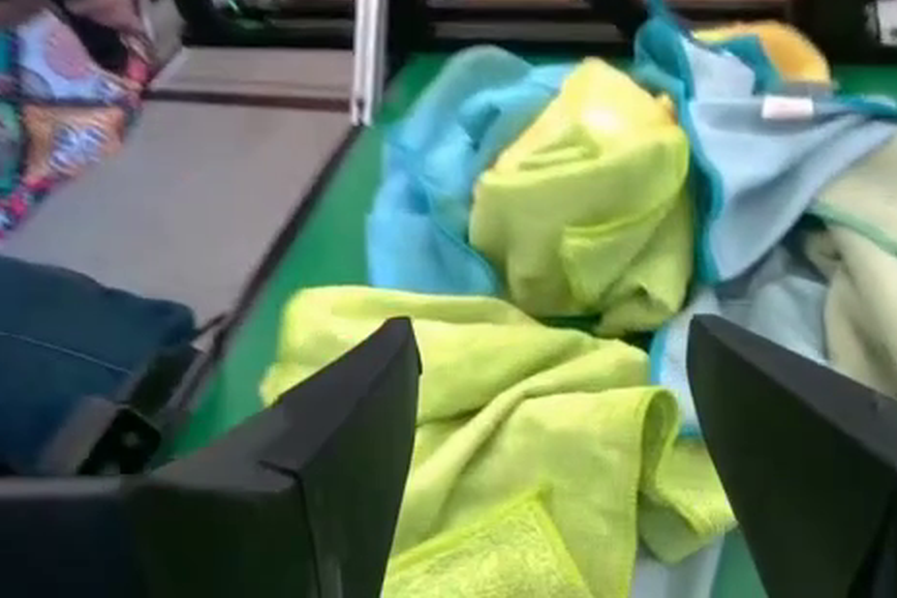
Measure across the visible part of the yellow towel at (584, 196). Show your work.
True size ≈ 12.5 cm
Opposite edges: (517, 138), (687, 286)
Size in the image = √((687 - 517)² + (286 - 138)²) = 225 px
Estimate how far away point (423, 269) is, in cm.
39.4
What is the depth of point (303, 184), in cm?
52.1
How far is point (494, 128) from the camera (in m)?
0.395
